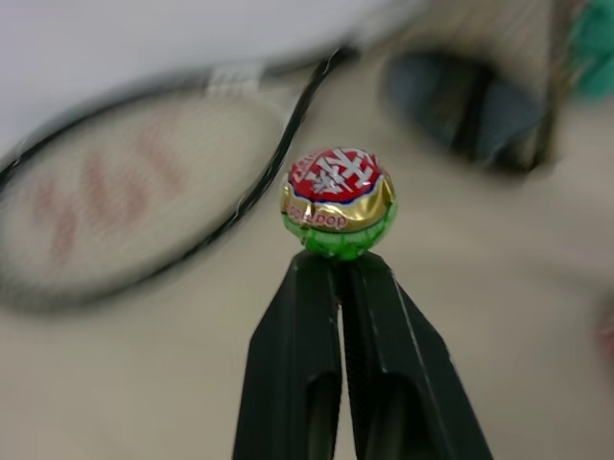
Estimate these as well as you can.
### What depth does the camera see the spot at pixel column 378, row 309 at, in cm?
6.9

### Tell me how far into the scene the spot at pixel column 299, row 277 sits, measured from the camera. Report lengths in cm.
7.9

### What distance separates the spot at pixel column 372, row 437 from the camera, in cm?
6.5

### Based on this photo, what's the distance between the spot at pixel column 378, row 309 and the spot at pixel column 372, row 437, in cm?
2.2

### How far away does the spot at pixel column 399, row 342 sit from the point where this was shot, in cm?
6.3

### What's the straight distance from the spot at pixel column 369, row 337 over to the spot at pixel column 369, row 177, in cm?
3.5

